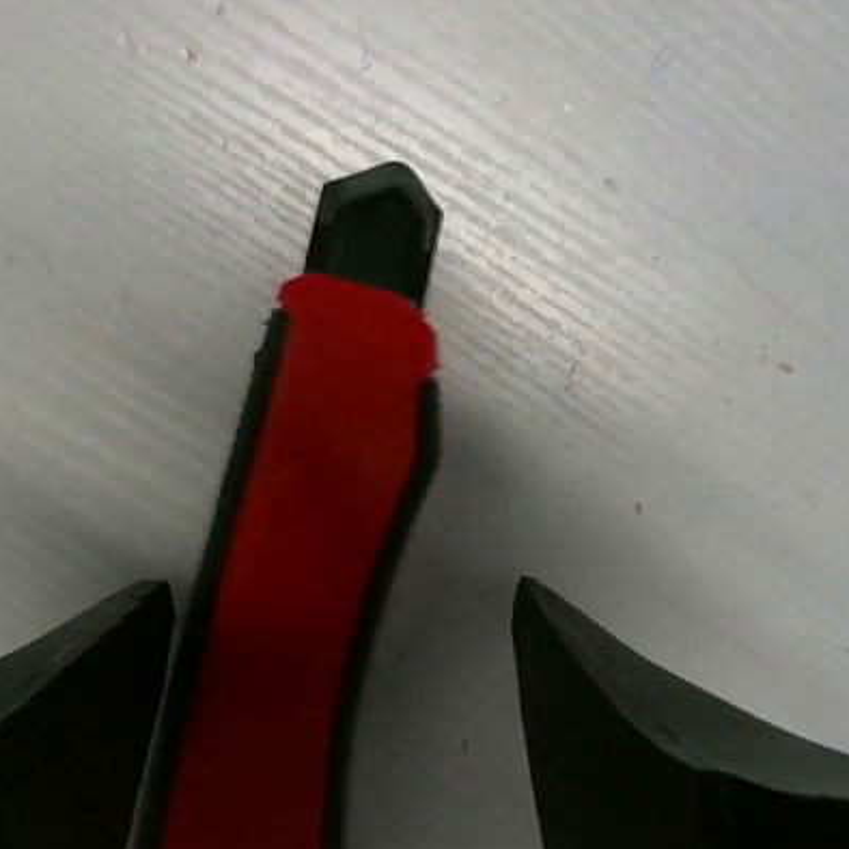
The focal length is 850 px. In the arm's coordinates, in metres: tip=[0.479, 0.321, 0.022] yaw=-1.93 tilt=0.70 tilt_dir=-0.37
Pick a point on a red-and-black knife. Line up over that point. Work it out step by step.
Red-and-black knife: at (335, 455)
Going straight down, the gripper lands at: (339, 604)
Gap right in the picture: about 0.001 m
Gap up in the picture: about 0.029 m
Picture right, in the arm's axes = (cos(yaw), sin(yaw)) = (cos(-1.93), sin(-1.93)) = (-0.352, -0.936)
Picture up, in the arm's axes = (-sin(yaw), cos(yaw)) = (0.936, -0.352)
Move = gap right * picture right + gap up * picture up = 0.001 * (-0.352, -0.936) + 0.029 * (0.936, -0.352) = (0.027, -0.011) m
Goal = tip + move = (0.479, 0.321) + (0.027, -0.011) = (0.506, 0.310) m
Distance to move = sqrt(0.027^2 + (-0.011)^2) = 0.029 m
Lined up already (within 0.02 m)? 0.029 >= 0.02, so no
